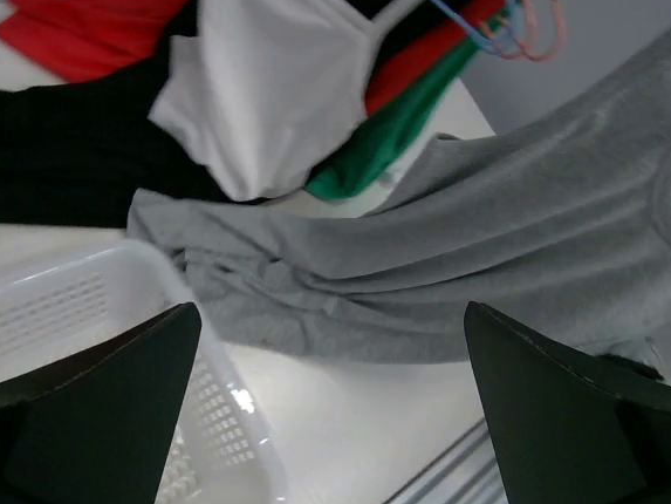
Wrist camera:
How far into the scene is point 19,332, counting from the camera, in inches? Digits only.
14.8

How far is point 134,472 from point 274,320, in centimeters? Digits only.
40.3

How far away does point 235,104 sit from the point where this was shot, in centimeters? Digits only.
49.1

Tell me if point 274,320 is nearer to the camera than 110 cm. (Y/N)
Y

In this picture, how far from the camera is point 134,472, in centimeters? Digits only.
10.3

